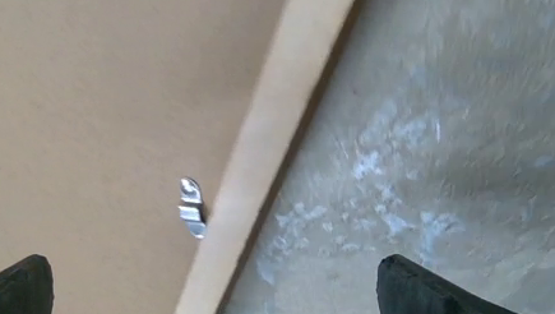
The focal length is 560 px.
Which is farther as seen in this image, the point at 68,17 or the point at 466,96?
the point at 68,17

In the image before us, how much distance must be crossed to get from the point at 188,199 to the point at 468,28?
0.11 meters

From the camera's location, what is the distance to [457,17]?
144mm

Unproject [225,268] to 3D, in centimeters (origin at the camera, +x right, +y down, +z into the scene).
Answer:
(-1.9, 4.1, 20.1)

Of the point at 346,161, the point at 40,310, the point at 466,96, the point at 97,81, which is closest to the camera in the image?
the point at 40,310

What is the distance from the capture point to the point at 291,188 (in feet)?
0.61

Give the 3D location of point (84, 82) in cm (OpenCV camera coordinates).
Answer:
(-7.0, -2.7, 19.7)

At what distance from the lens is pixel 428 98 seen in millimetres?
155

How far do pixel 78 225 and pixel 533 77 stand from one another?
17.9cm

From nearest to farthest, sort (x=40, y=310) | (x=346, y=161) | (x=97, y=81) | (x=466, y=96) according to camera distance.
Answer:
1. (x=40, y=310)
2. (x=466, y=96)
3. (x=346, y=161)
4. (x=97, y=81)

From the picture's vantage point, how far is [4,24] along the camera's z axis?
20.0 centimetres

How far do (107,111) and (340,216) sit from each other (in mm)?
91

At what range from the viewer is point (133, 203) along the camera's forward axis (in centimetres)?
21.4

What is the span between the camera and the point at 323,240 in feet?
0.62

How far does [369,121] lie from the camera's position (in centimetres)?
16.4

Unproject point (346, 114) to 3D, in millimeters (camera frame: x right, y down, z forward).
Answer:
(19, -12, 165)

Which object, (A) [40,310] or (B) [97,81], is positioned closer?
(A) [40,310]

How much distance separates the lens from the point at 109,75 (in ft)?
0.63

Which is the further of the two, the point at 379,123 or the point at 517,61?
the point at 379,123

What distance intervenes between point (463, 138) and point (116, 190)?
0.13 meters

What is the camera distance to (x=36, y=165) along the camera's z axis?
225 mm

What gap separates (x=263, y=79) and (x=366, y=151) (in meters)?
0.04

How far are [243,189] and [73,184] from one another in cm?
8.2
